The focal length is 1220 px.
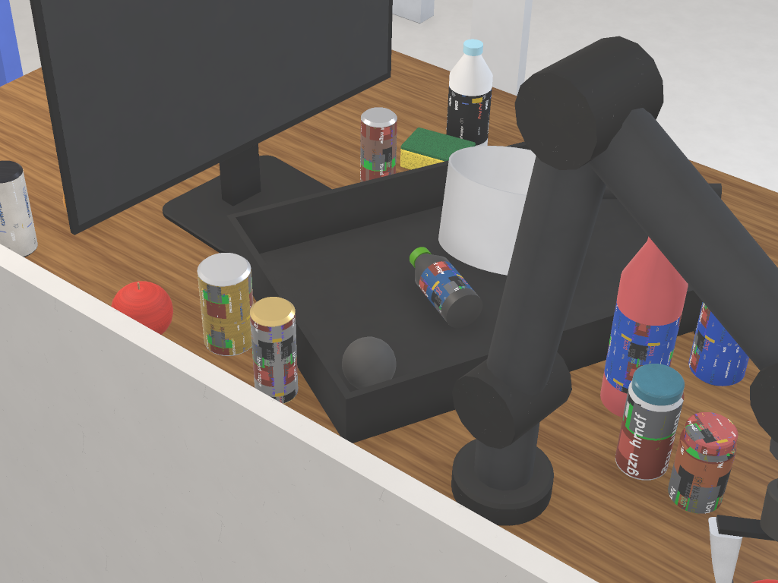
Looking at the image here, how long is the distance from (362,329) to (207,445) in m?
0.652

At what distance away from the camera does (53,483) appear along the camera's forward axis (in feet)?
3.905

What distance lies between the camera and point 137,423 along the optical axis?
101.9cm

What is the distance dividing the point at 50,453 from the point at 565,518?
1.853ft

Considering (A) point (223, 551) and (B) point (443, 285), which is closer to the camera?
(A) point (223, 551)

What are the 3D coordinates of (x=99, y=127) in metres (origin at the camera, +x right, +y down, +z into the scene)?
(-0.364, -0.206, 1.537)

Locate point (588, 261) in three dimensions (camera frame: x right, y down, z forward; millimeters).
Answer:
(282, -42, 1730)

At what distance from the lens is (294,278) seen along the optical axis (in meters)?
1.687

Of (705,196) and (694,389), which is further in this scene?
(694,389)

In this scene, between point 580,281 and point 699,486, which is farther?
point 580,281

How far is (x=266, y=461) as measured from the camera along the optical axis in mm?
921

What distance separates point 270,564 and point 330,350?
591 mm

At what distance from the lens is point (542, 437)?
1460mm

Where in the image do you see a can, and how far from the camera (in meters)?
(274, 348), 1.432 meters

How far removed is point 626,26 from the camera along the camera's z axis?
4.127 meters

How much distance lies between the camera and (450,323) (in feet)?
5.239

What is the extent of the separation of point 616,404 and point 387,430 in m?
0.280

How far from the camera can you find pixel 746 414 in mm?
1497
